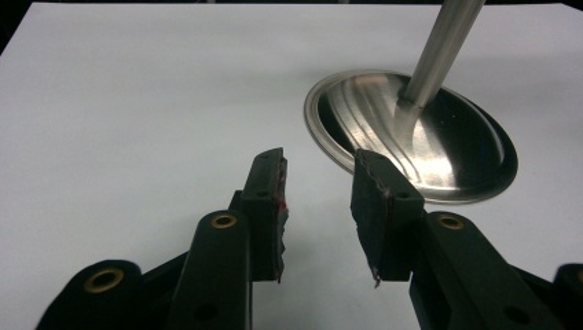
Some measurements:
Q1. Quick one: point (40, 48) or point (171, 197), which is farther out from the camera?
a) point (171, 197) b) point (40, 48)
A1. b)

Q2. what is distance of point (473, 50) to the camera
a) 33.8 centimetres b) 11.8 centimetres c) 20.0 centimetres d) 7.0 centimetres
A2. a)

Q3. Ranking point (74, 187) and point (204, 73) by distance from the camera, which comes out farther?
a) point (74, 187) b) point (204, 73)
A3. b)

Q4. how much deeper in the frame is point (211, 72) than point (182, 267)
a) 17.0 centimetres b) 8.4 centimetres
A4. a)

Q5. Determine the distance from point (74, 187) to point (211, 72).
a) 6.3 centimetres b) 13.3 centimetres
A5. b)

